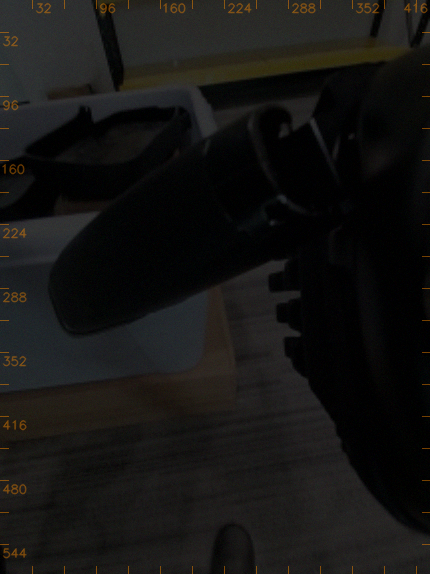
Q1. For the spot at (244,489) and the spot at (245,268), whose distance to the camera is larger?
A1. the spot at (244,489)

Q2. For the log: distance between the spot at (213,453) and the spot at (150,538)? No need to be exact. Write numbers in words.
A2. sixteen centimetres

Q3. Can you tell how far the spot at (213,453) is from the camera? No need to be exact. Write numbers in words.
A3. forty-nine centimetres

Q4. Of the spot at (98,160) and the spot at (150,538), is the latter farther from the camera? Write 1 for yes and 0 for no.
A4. 1

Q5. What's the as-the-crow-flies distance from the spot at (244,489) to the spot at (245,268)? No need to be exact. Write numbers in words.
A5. fifty-four centimetres

